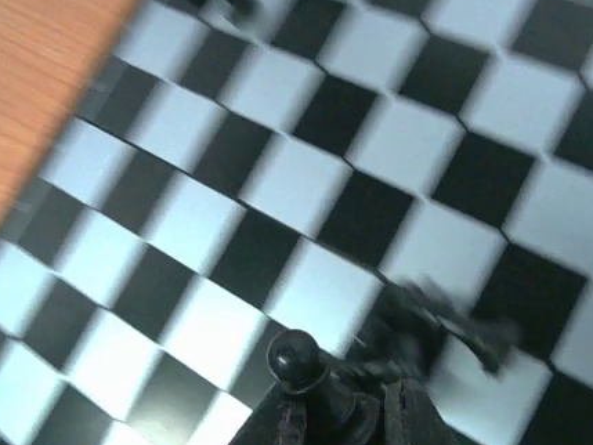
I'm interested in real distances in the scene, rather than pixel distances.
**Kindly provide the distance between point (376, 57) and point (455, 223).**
7.5 cm.

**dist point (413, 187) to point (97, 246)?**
13.4 cm.

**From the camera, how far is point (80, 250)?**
23.6 cm.

